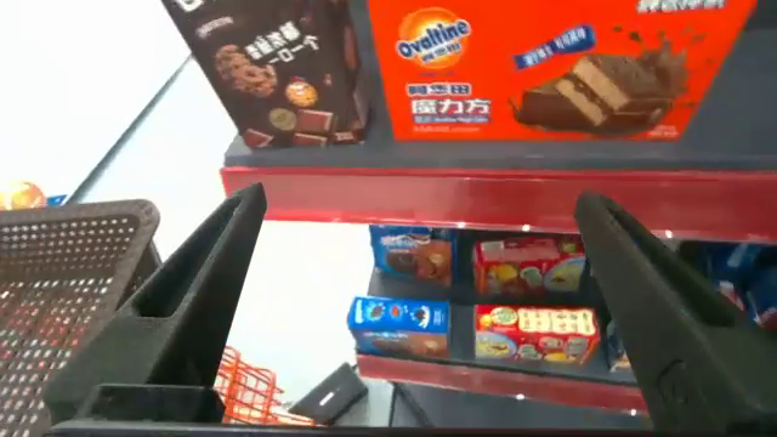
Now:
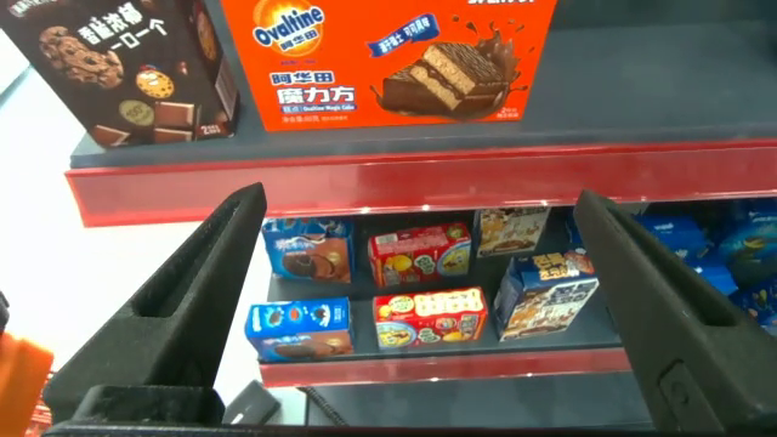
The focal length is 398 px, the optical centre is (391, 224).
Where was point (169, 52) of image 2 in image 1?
[317, 65]
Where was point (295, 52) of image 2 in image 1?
[435, 65]
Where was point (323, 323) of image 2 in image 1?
[422, 324]
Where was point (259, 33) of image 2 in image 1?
[402, 46]
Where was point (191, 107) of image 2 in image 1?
[329, 115]
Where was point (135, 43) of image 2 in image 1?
[290, 57]
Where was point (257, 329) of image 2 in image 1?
[359, 321]
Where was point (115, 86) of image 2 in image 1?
[268, 95]
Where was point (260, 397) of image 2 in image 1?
[350, 380]
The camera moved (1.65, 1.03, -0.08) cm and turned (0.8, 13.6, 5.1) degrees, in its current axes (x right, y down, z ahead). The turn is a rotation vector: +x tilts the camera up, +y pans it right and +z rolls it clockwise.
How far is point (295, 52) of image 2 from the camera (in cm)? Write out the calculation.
Same point in image 1: (435, 65)
Lens distortion: small
Corrected for the turn = (435, 65) rotated by (-0.8, -13.6, -5.1) degrees = (326, 71)
Parallax in x = 326 − 295 = 31 px
Pixels from centre = 326 − 391 = -65 px
Depth = (focal length × move right − pixels from centre × move ahead) ÷ parallax = (398 × 1.65 − (-65) × (-0.08)) ÷ 31 = (656.7 − 5.2) ÷ 31 = 651.5 ÷ 31 = 21.0 cm
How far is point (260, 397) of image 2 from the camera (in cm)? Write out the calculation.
Same point in image 1: (350, 380)
Lens distortion: small
Corrected for the turn = (350, 380) rotated by (-0.8, -13.6, -5.1) degrees = (265, 402)
Parallax in x = 265 − 260 = 5 px, too small to triangulate
Depth by eye ≈ 93.5 cm
